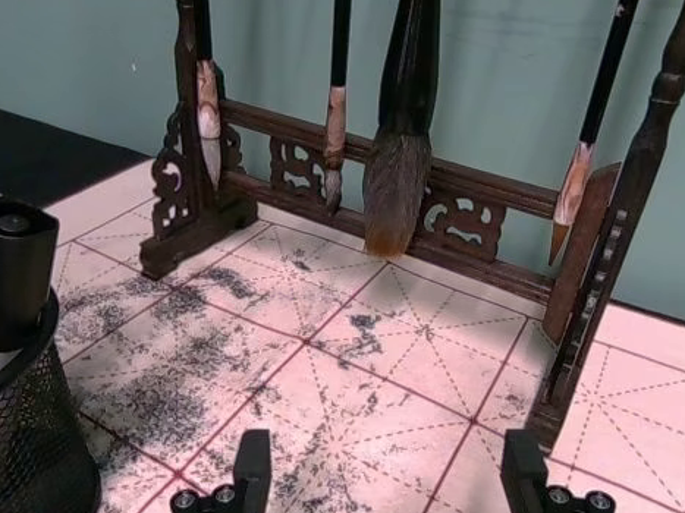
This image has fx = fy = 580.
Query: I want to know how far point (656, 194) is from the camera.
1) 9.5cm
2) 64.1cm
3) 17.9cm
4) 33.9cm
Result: 4
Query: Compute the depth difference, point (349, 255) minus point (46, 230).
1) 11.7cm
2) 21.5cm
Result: 2
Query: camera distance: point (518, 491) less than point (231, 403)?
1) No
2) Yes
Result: 2
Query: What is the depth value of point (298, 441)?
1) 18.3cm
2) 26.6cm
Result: 2
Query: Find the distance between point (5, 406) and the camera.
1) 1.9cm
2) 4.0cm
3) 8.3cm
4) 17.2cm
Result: 4
